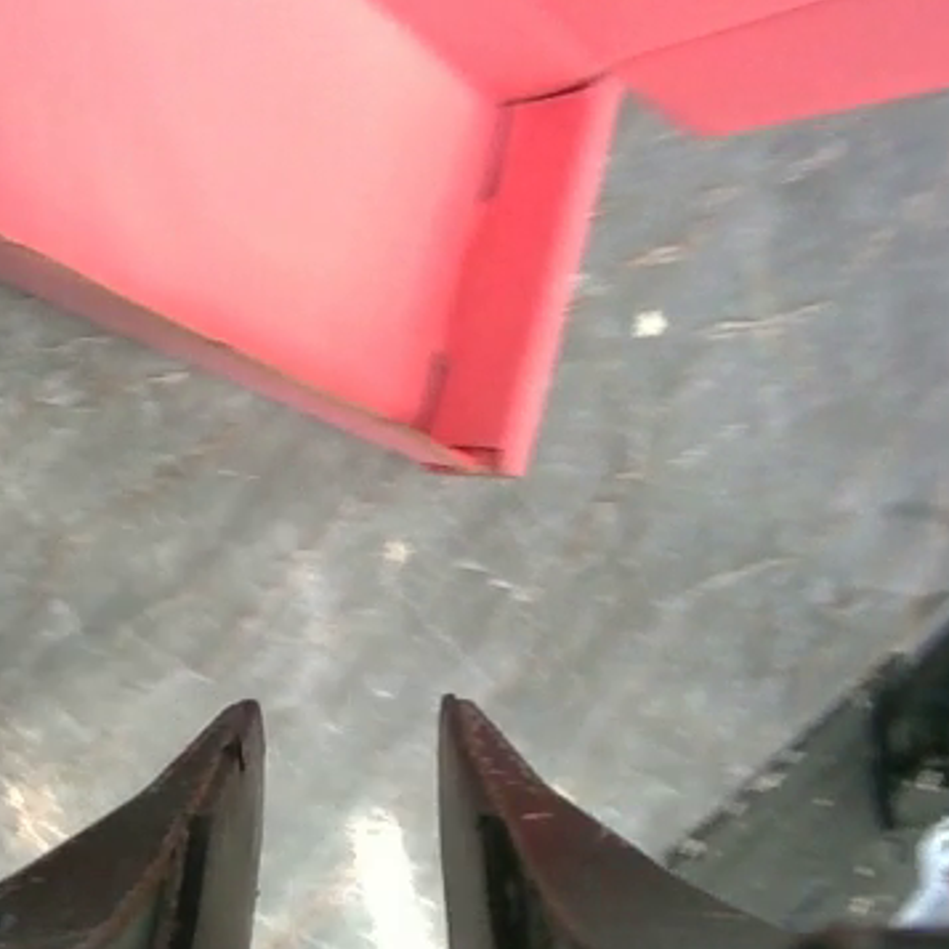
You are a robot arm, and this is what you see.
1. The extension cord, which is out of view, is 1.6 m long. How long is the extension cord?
The extension cord is 1.6 m long.
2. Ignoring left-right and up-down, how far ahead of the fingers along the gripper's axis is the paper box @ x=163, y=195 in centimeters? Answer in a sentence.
In the gripper's forward direction, the gap from the tips to the paper box @ x=163, y=195 measures 7.8 cm.
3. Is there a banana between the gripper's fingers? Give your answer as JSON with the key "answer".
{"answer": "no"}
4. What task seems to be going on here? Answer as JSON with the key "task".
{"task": "The gripper seems to be moving near an open red box, perhaps to close or handle it, but the exact task isn't clear."}
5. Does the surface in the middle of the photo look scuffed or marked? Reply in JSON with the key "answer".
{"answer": "yes"}
